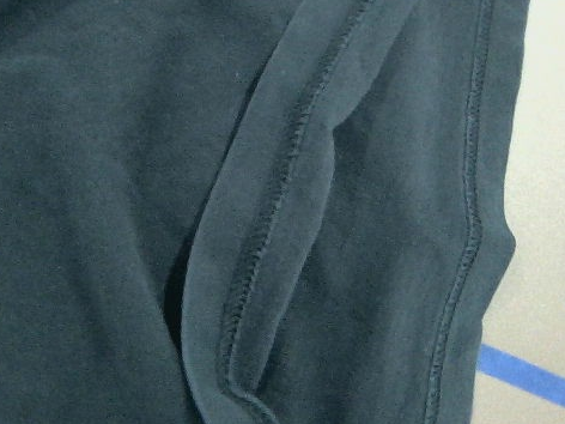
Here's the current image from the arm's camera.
> I'd like the distance from the camera to the point at (164,177). Measure in cm.
18.0cm
> Is the point at (497,89) set back farther from the camera than the point at (196,419)?
yes
> How far away does the point at (120,242) sit from the point where this was shot (cm)?
16.8cm
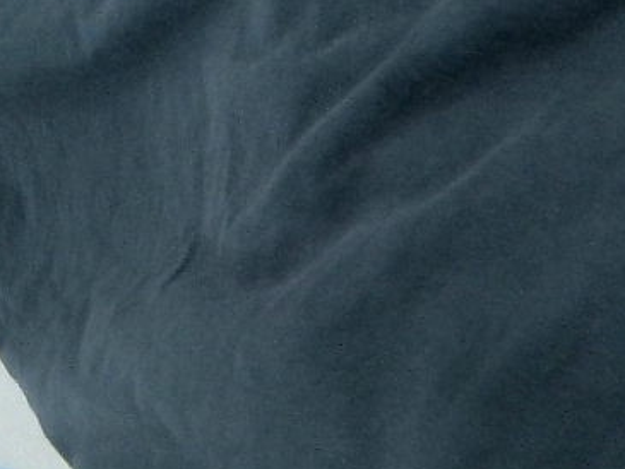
> I'd like the distance from the camera to the point at (62,65). Measure in cm.
30.3cm
> How far away does the point at (315,84) sit from the point where this was shot (cm)?
25.0cm
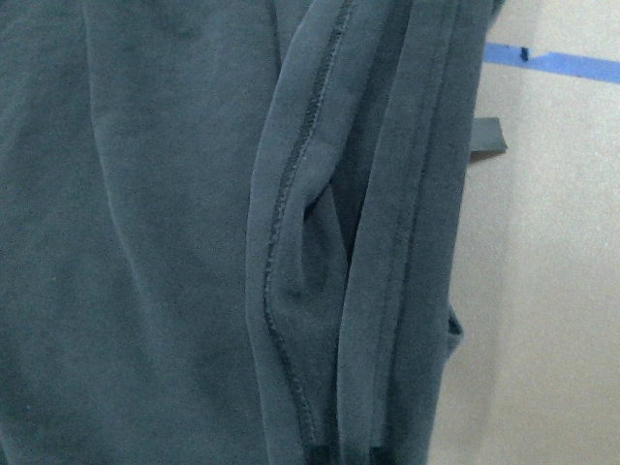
> I'd like the distance from the camera to the point at (84,322). Measure in cm.
20.3cm
> How far away does the point at (51,235) sit from the point where this was shot (cm)?
22.5cm
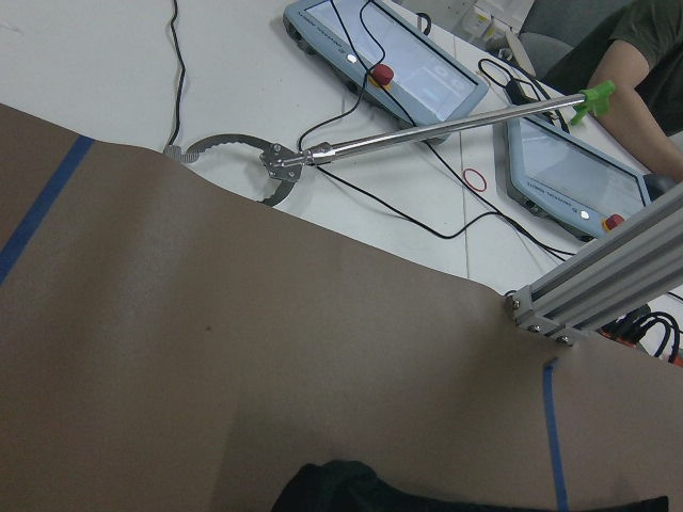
> I'd like the distance from the camera to the point at (525,178). Measure in cm.
73.3cm
> How far away does the point at (347,62) sit from the point where this was shot (cm)?
67.8cm
